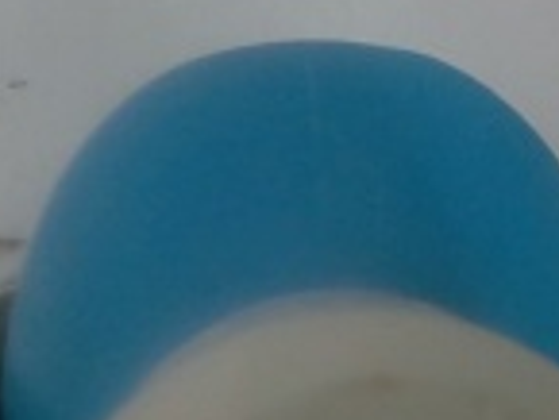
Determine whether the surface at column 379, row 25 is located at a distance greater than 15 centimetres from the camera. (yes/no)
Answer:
yes
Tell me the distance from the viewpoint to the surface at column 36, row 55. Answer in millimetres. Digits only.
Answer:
224
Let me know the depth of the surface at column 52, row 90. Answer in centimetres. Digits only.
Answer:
22.5
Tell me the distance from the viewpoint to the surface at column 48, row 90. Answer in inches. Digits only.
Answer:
8.8
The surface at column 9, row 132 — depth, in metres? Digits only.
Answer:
0.224
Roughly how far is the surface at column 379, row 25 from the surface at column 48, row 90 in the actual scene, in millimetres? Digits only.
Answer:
90
